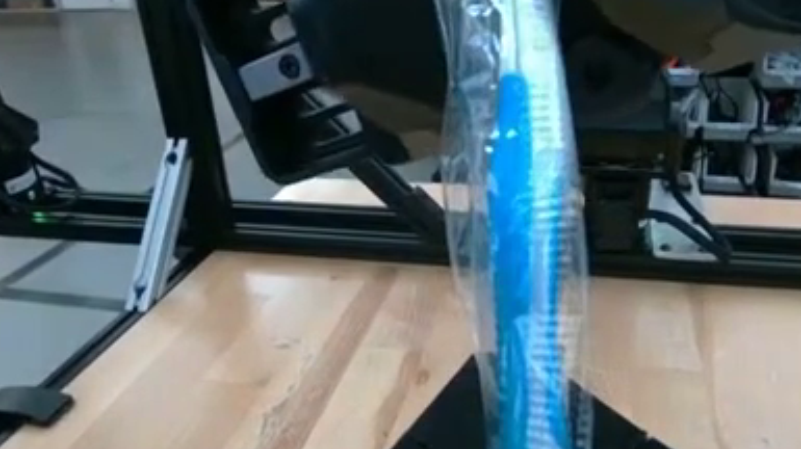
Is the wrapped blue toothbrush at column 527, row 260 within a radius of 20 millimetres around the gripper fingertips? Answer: No.
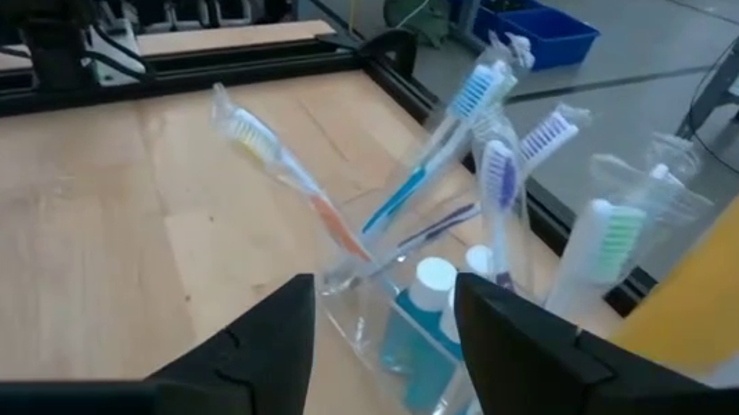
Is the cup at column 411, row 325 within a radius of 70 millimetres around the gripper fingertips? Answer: No.
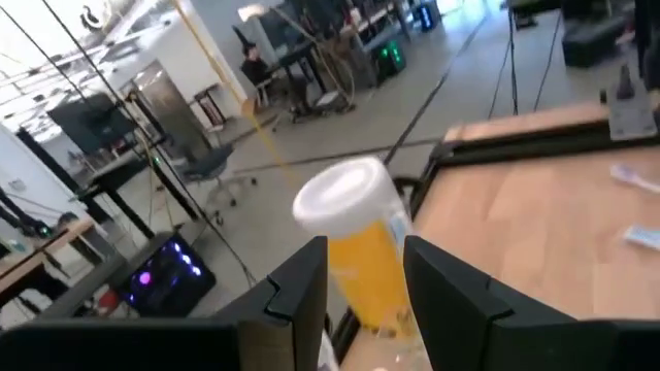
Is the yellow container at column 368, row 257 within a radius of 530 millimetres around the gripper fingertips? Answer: Yes.
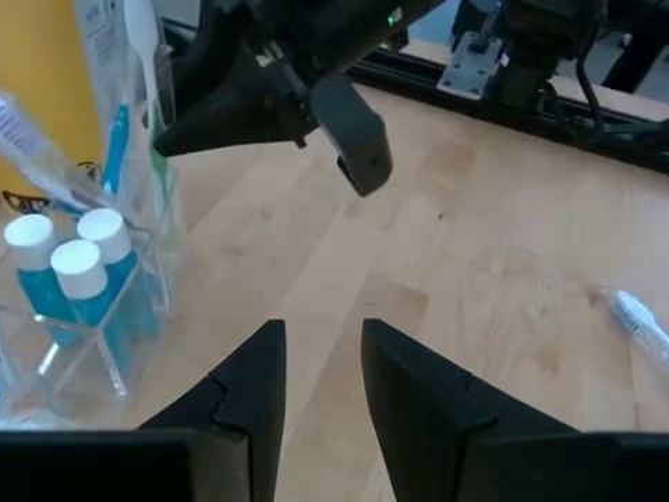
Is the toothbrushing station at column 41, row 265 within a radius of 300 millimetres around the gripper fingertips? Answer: Yes.
